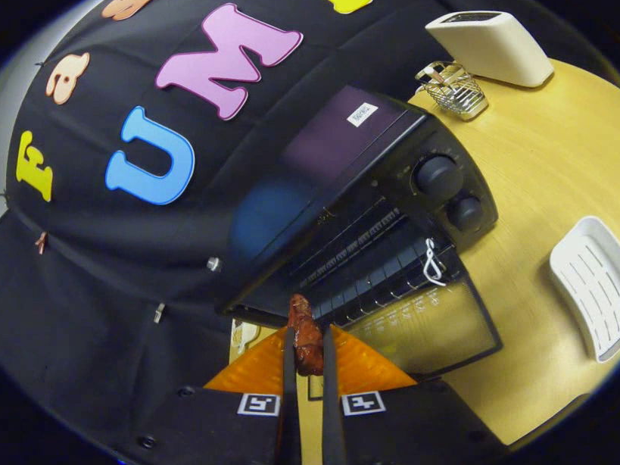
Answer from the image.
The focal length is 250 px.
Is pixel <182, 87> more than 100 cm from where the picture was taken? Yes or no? No
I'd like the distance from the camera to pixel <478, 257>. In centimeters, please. Roughly 25.1 cm.
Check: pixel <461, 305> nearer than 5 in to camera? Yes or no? No
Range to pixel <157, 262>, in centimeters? Looks like 82.5 cm.
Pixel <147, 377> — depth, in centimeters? It's about 66.3 cm away.
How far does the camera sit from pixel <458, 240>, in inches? About 9.4 in.
